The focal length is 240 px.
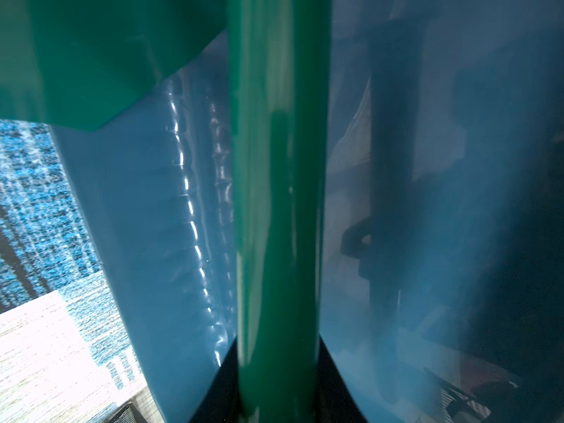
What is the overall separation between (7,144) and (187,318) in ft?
0.551

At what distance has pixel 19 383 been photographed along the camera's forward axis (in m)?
0.216

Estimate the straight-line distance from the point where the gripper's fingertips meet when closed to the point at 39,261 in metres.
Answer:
0.211

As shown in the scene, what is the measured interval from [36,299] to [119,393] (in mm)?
207

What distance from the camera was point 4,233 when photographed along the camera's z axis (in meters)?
0.161

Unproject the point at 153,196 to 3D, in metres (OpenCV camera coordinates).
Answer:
(-0.087, -0.010, 0.158)

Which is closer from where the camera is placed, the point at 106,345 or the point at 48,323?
the point at 48,323

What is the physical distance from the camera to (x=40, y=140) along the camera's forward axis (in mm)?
154

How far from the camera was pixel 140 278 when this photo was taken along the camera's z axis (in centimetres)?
17.3

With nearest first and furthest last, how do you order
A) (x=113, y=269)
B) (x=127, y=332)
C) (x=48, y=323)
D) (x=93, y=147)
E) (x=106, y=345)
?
1. (x=93, y=147)
2. (x=113, y=269)
3. (x=127, y=332)
4. (x=48, y=323)
5. (x=106, y=345)

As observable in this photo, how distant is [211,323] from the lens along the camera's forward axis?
9.11 inches

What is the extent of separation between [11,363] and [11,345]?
2.1 centimetres

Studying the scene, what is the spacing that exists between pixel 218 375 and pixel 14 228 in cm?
19.6

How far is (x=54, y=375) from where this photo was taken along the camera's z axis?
239mm

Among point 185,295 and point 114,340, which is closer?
point 185,295

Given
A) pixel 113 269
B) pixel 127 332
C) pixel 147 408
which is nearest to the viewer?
pixel 113 269

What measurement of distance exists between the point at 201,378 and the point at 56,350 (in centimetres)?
14.2

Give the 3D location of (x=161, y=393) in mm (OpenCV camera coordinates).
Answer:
(-109, 154, 216)

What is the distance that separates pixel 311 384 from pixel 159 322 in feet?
0.581

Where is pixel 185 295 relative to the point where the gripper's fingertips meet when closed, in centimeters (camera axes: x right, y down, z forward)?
(-8.2, 1.7, 10.8)

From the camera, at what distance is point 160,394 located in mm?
216

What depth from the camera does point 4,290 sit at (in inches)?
6.93

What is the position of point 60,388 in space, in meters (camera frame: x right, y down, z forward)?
(-0.237, 0.177, 0.252)

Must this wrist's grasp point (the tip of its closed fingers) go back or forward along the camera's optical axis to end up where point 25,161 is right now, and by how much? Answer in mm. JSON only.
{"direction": "forward", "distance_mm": 57}

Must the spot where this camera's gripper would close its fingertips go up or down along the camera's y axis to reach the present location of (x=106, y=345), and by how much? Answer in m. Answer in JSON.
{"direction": "down", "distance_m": 0.094}

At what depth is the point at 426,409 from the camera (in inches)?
4.50

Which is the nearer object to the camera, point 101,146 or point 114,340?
point 101,146
